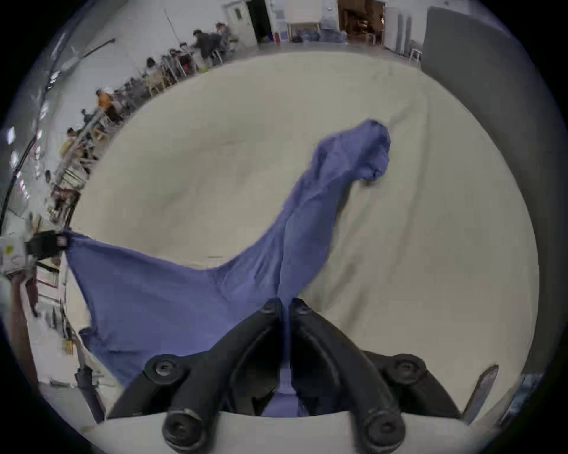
**Question:** What's the distance to the point at [356, 227] from the camera position?
**Answer:** 19.2 centimetres, roughly.

**Question:** Of the point at [213, 116] and the point at [371, 299], which is a longer way from the camera?
**Answer:** The point at [213, 116] sits farther back.

**Question:** Distance of the point at [149, 175] from camera < 60 centimetres? True or false?
**Answer:** True

**Question:** Distance of the point at [157, 192] from the lens?
**Answer:** It's 29.4 centimetres away.

**Question:** Need depth of the point at [268, 91] from the camera.
**Answer:** 37.9 centimetres, roughly.

**Question:** What distance separates the point at [318, 195] from the camera?
**Answer:** The depth is 19.6 centimetres.

**Question:** Estimate the real-world distance between the point at [356, 227] and the point at [213, 116].
**Answer:** I'd say 45.4 centimetres.

